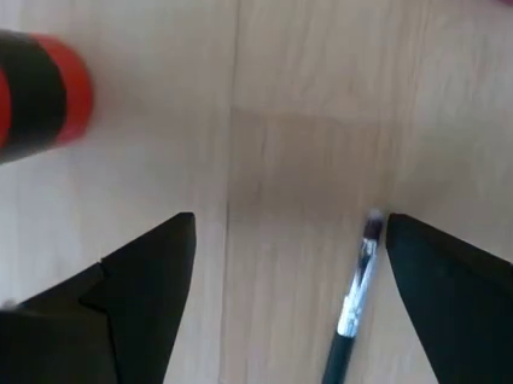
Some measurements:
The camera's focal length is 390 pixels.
Is the thin dark brush seen at 353,304 sitting left or right of the fingertips? Format: JSON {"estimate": "right"}
Say whether I should move up or down, in my camera's view, to point at the thin dark brush seen at 353,304. Format: JSON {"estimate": "down"}
